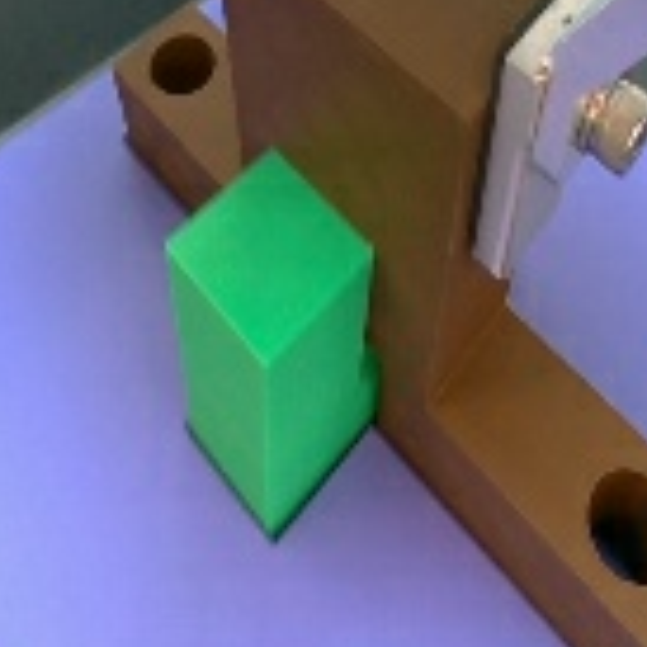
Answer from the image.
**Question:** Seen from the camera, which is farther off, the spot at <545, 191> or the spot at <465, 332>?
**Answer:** spot at <465, 332>

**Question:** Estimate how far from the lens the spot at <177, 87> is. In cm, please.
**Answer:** 22.4

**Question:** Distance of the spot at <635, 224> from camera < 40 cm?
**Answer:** Yes

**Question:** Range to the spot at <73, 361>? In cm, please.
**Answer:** 19.4

